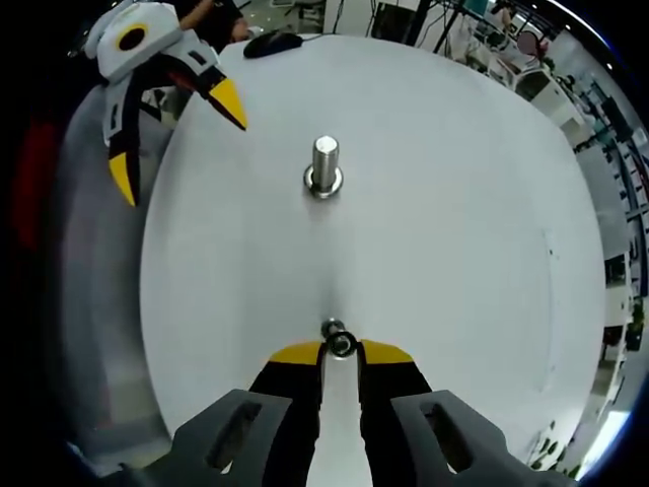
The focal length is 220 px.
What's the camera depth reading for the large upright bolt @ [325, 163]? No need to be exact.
about 148 millimetres
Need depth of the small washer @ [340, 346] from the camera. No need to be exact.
about 123 millimetres
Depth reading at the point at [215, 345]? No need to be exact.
about 166 millimetres
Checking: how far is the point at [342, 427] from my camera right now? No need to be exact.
about 158 millimetres
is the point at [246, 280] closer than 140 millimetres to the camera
no
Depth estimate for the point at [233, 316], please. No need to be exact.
about 173 millimetres
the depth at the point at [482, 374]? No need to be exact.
about 175 millimetres
